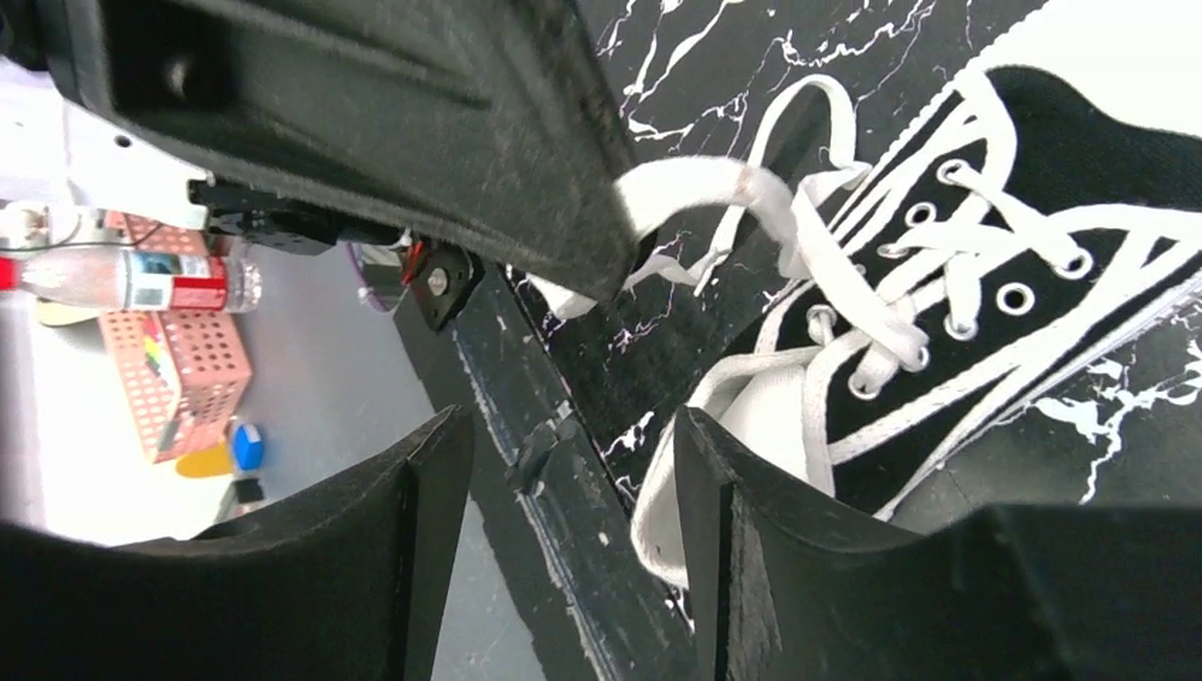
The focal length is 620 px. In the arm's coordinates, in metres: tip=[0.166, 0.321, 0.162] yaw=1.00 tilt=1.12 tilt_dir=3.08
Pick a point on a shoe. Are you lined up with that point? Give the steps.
Shoe: pixel (1008, 251)
Going straight down, the gripper lands at: (738, 405)
Error right in the image ~ 0.075 m
Error up in the image ~ 0.043 m
Image right, in the arm's axes = (cos(yaw), sin(yaw)) = (cos(1.00), sin(1.00)) = (0.540, 0.841)
Image up, in the arm's axes = (-sin(yaw), cos(yaw)) = (-0.841, 0.540)
Move = error right * image right + error up * image up = 0.075 * (0.540, 0.841) + 0.043 * (-0.841, 0.540) = (0.004, 0.086) m
Target = tip + move = (0.166, 0.321) + (0.004, 0.086) = (0.170, 0.407) m
Distance to move = sqrt(0.004**2 + 0.086**2) = 0.086 m
Lined up (within 0.02 m)? 0.086 >= 0.02, so no
